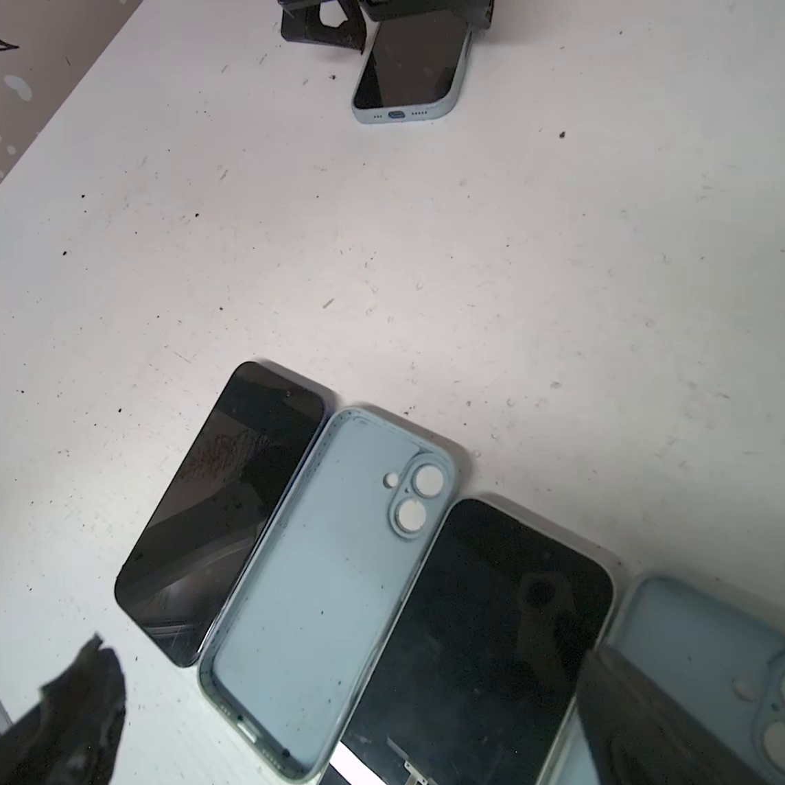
- the phone case at (296,644) grip opening (centimetres): 7.7
- the black phone at (268,416) z distance from camera (centimetres): 25.9
